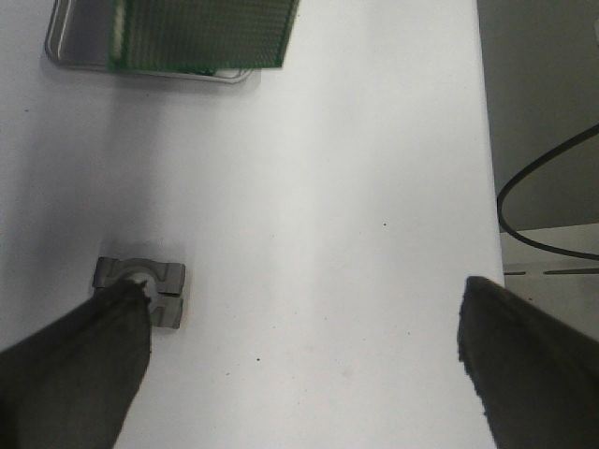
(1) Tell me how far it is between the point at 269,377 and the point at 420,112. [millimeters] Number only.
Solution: 213
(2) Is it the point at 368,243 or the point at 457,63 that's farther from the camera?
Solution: point at 457,63
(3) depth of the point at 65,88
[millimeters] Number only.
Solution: 320
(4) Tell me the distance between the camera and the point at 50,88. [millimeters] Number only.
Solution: 319
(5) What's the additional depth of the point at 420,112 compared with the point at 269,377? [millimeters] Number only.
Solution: 60
